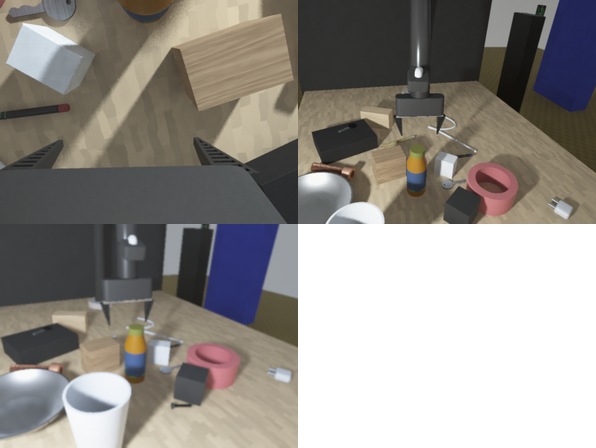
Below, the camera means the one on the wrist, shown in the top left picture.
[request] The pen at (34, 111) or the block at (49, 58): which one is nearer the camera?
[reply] block
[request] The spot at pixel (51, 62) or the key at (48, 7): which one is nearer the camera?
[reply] spot at pixel (51, 62)
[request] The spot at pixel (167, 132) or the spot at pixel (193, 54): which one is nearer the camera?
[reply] spot at pixel (193, 54)
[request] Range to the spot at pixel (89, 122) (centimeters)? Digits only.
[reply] 24.5
